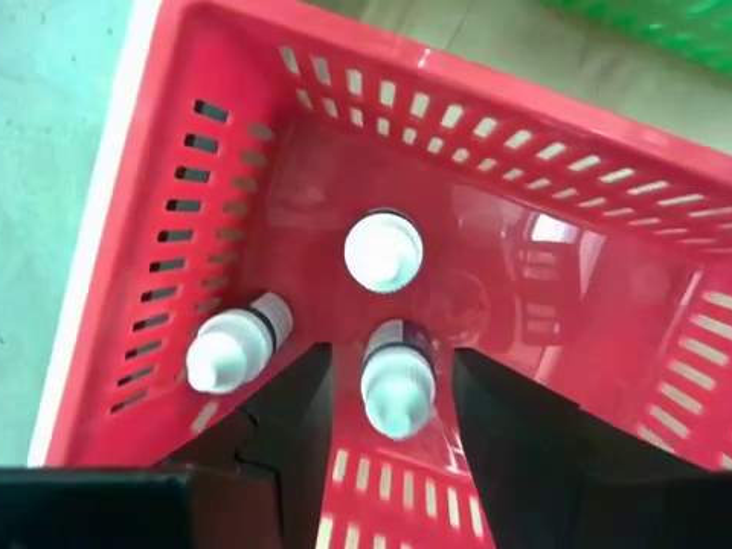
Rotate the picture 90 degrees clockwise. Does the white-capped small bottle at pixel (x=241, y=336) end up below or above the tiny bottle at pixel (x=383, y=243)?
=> above
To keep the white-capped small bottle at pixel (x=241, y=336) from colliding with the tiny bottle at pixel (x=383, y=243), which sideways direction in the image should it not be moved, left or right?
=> right
